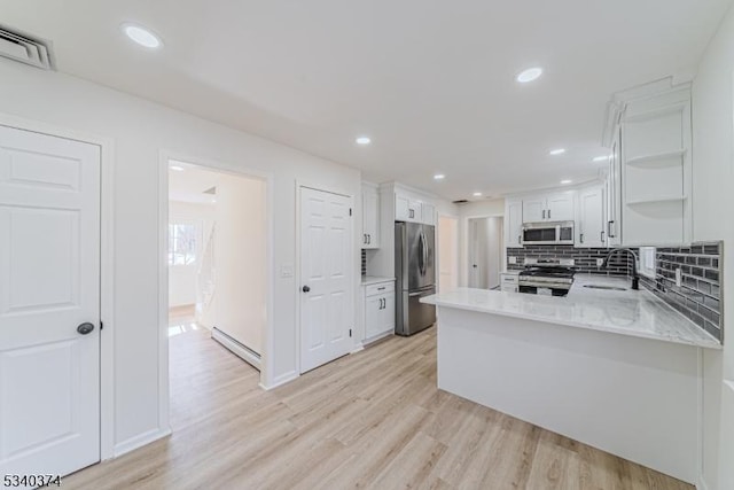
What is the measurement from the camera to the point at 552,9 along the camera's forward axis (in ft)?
4.05

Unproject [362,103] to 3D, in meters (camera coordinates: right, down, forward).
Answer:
(-0.03, -1.03, 2.07)

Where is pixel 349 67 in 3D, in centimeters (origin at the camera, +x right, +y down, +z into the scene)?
(-10, -103, 164)

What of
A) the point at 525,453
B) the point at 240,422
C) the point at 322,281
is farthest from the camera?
the point at 322,281

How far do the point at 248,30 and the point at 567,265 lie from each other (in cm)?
580

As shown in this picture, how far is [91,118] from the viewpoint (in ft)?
5.99

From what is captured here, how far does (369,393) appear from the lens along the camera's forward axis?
272cm

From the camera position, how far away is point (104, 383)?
6.09 ft

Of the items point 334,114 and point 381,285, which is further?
point 381,285

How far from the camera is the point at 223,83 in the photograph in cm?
182

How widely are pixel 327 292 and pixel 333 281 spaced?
148 mm

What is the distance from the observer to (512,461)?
1.86m

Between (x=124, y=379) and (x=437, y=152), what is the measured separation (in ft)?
11.0

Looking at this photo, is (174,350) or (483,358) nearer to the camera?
(483,358)

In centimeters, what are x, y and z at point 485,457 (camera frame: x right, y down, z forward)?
(80, 143, 190)

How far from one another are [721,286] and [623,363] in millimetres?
793

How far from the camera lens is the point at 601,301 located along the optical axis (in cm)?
263

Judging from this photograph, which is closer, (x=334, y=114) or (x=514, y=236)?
(x=334, y=114)

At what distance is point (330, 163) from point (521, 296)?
100 inches

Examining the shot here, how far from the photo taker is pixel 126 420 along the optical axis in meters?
1.94

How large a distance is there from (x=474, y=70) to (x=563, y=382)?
89.6 inches

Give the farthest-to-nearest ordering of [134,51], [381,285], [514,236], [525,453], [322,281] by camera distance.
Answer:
[514,236], [381,285], [322,281], [525,453], [134,51]

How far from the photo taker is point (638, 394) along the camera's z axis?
186cm
